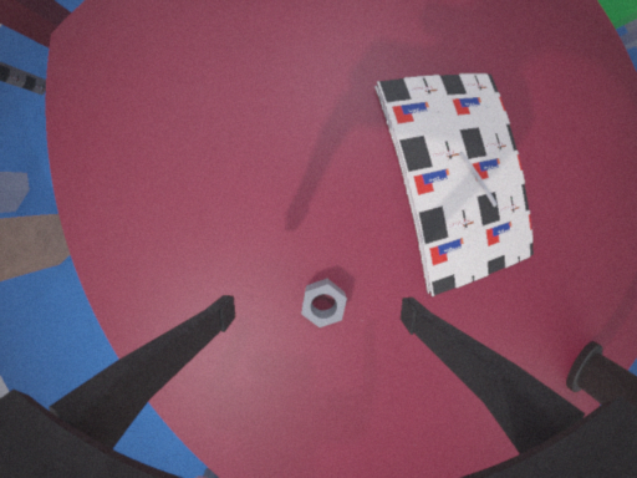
Input: whats closer to the camera pixel (245, 466) or pixel (304, 117)
Output: pixel (304, 117)
Input: Let me know the depth of the nut at (325, 314). [centimeters] Number only.
Output: 20.6
Input: Range to the book at (449, 186) (centimeters)? Number only.
Output: 19.2
Input: At what distance from the camera does pixel (431, 179) appear (centimeters)? Number only.
Output: 19.2
Input: How far is pixel (541, 357) from pixel (245, 466) (centimeters)? Number only.
Output: 41.8
